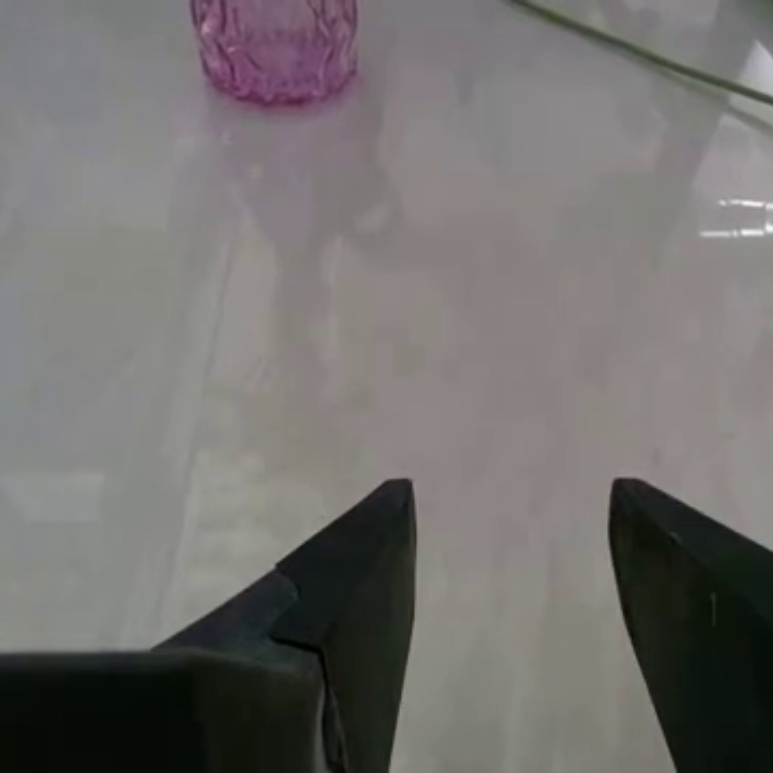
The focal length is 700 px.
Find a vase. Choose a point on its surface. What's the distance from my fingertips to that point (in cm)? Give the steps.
Where the fingertips would meet: at (513, 516), depth ≈ 11.0 cm
Vase: at (271, 50), depth ≈ 27.0 cm
Forward = object depth - fingertip depth = 27.0 - 11.0 = 16.0 cm
Right of the fingertips ≈ -7.9 cm
Down from the fingertips ≈ -15.3 cm
Total distance = √(forward² + right² + down²) = √(16.0² + (-7.9)² + (-15.3)²) = 23.5 cm
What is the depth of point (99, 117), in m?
0.277
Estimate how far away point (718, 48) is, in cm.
36.6
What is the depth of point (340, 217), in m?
0.253
